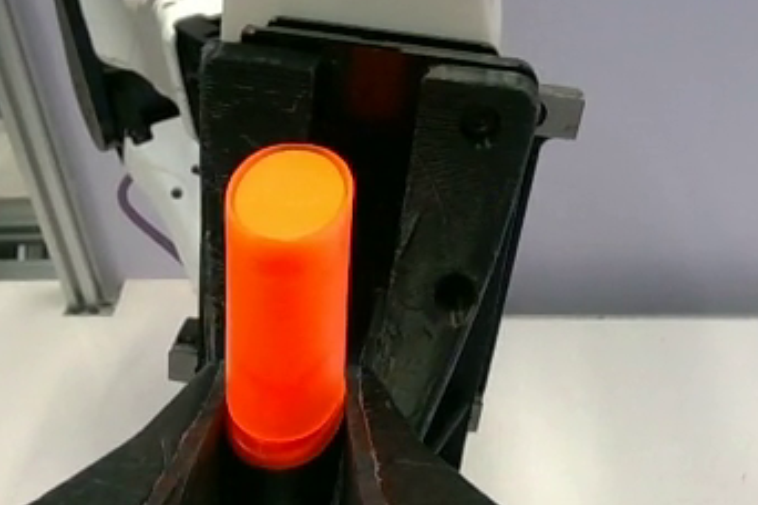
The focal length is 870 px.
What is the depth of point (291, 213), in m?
0.102
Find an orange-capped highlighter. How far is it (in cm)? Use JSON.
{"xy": [291, 196], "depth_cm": 10.4}
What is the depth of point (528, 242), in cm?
79.2
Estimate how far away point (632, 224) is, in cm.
77.1
